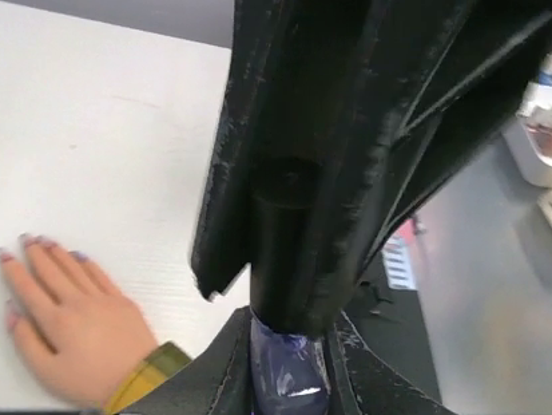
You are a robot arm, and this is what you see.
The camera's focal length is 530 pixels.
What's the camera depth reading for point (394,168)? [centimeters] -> Its depth is about 9.7 cm.
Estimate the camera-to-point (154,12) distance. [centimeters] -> Close to 72.6 cm.
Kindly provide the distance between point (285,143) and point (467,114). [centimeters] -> About 4.7 cm.
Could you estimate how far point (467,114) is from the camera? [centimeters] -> Roughly 11.8 cm from the viewpoint.
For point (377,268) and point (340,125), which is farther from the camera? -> Point (377,268), it's more distant.
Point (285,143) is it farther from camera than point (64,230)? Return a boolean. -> false
